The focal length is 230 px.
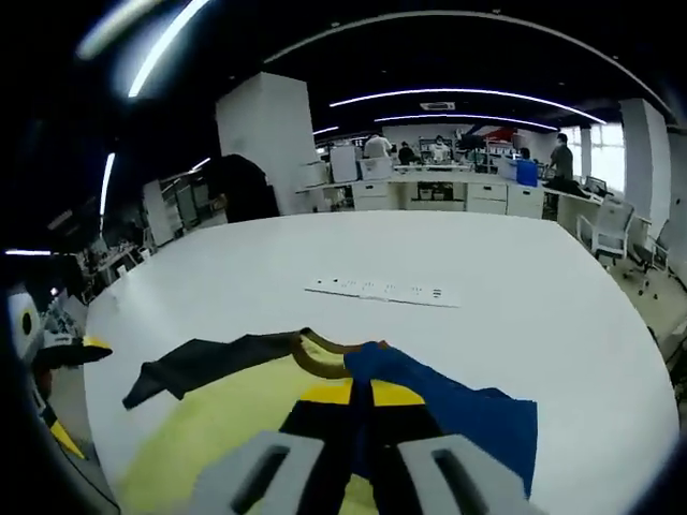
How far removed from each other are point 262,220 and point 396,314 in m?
1.118

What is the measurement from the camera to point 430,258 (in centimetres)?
50.2

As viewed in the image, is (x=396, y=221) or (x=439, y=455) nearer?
(x=439, y=455)

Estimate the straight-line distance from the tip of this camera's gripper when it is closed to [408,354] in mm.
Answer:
163

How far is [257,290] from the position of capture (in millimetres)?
478

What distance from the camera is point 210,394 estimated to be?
0.225 meters

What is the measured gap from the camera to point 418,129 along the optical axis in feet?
17.339

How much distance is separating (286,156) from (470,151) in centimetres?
451.6

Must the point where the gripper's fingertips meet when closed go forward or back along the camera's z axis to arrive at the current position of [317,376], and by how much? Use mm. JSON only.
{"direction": "forward", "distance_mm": 126}

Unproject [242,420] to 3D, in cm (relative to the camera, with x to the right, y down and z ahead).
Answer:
(-13.0, 16.8, 19.6)

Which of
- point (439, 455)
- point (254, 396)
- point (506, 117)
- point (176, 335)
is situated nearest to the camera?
point (439, 455)

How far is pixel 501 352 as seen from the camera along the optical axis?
0.782 ft

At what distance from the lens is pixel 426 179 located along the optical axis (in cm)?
197.7

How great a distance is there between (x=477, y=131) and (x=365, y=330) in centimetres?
682.5

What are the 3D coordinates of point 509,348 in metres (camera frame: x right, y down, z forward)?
(0.206, 0.100, 0.240)

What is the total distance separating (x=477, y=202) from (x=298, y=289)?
1.982 m

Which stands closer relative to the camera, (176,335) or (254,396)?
(254,396)

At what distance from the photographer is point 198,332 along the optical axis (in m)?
0.356

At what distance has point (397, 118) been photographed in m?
5.207

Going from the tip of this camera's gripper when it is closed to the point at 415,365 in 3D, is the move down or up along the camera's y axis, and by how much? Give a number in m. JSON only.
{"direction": "down", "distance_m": 0.054}

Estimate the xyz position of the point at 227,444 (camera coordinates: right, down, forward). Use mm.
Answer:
(-142, 189, 165)

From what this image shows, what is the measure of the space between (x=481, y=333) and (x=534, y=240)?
46.5 cm

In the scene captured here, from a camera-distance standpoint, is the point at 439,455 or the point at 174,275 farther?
the point at 174,275

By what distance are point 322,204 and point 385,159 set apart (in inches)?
43.93

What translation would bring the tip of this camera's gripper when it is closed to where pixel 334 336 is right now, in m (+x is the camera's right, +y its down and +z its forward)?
(-0.042, 0.037, 0.194)

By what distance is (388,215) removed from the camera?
0.895 meters

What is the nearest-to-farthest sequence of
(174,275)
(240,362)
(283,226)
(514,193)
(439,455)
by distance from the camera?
(439,455) → (240,362) → (174,275) → (283,226) → (514,193)
